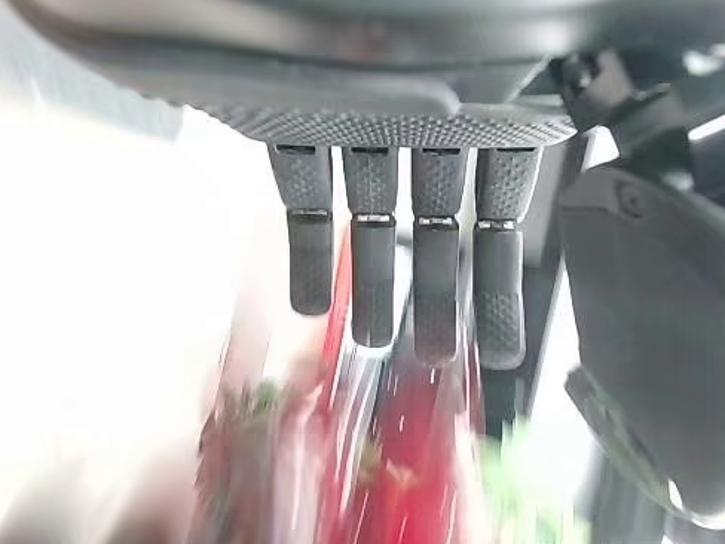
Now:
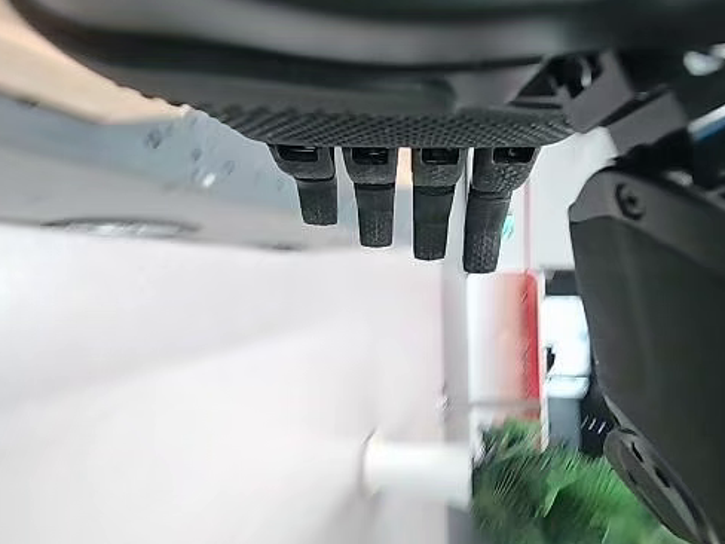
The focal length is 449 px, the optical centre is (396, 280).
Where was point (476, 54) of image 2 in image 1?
on the gripper
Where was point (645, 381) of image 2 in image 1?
on the gripper
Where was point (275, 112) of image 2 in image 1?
on the gripper
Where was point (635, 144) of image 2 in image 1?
on the gripper
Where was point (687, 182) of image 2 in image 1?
on the gripper
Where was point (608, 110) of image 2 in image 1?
on the gripper
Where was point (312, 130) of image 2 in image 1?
on the gripper
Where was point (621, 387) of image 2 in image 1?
on the gripper
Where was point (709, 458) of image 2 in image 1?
on the gripper
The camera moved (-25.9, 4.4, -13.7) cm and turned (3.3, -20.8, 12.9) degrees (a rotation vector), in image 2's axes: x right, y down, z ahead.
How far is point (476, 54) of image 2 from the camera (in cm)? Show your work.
In image 1: it moves with the camera, so can't triangulate
Depth by eye ≈ 5.1 cm
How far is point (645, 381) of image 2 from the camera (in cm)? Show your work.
In image 1: it moves with the camera, so can't triangulate
Depth by eye ≈ 7.4 cm
